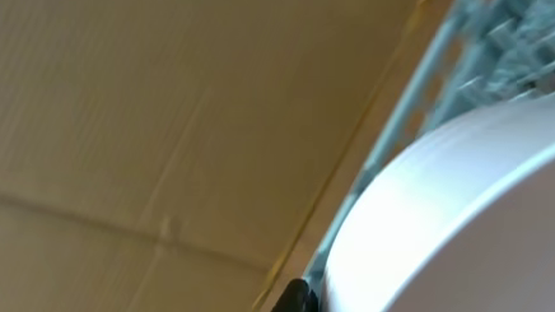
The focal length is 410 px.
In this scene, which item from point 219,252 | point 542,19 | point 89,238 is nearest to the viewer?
point 542,19

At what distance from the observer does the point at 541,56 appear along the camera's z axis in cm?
36.1

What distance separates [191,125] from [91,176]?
0.413 ft

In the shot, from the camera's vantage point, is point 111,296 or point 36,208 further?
point 111,296

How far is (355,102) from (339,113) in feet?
0.097

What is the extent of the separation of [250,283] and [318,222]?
138 mm

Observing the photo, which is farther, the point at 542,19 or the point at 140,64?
the point at 140,64

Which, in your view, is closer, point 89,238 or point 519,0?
point 519,0

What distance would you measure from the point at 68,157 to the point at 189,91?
0.491ft

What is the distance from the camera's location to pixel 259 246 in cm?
60.3

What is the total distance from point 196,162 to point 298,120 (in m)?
0.144

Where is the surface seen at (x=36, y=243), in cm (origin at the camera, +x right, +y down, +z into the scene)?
(-27.3, 10.0, 49.5)

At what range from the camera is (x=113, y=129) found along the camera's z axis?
483mm

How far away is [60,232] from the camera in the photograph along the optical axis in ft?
1.640

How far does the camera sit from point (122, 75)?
468 mm

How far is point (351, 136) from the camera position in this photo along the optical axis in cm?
59.8

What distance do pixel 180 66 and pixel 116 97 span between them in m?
0.077

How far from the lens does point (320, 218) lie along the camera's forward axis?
1.972 feet

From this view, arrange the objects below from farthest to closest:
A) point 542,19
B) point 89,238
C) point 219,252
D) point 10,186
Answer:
point 219,252 > point 89,238 > point 10,186 > point 542,19

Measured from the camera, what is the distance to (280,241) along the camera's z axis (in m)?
0.614

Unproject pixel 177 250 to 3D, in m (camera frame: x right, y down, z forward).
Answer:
(-0.130, 0.124, 0.560)

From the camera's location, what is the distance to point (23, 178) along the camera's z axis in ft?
1.533

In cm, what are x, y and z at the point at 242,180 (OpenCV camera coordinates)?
(-4.5, 3.2, 56.0)
